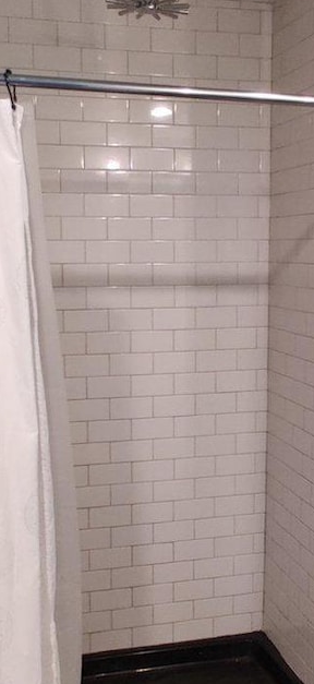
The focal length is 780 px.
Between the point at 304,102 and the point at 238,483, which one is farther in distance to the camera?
the point at 238,483

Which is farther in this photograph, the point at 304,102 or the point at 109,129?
the point at 109,129

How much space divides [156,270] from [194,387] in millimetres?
457

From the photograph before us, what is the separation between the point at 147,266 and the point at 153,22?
33.0 inches

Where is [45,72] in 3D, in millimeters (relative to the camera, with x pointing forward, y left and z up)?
(2695, 381, 920)

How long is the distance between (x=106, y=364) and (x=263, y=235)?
2.50 feet

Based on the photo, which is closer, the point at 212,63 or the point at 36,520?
the point at 36,520

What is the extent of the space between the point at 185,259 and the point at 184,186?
0.26m

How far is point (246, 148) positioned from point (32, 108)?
1267mm

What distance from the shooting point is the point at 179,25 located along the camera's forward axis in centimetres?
275

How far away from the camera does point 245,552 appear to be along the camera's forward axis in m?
3.02

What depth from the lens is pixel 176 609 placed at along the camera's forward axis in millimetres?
2970

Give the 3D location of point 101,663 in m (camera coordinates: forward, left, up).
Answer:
(2.86, 0.20, -1.18)

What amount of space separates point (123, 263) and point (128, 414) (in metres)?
0.54

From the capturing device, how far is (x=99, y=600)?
2.88m

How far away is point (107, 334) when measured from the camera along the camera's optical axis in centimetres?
278

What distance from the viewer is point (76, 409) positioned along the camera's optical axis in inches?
110

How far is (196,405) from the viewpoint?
2900 millimetres

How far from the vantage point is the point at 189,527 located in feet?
9.66

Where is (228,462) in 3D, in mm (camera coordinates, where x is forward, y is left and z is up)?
(2960, -272, -456)

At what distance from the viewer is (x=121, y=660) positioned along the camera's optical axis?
2883mm
